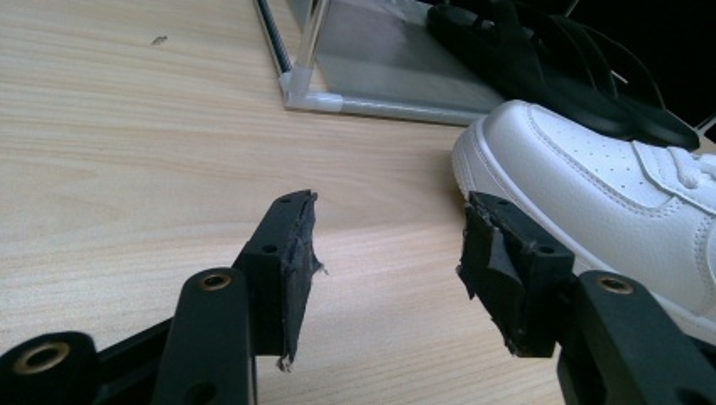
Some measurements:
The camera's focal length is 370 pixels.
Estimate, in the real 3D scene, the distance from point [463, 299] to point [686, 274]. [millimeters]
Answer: 91 millimeters
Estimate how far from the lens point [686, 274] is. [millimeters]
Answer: 152 millimeters
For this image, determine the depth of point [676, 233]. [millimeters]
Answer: 155 millimeters
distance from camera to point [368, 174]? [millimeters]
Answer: 210 millimeters
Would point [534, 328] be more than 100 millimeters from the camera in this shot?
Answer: no
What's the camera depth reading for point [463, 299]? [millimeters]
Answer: 168 millimeters
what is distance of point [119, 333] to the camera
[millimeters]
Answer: 114 millimeters
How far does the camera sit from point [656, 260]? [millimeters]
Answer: 157 millimeters
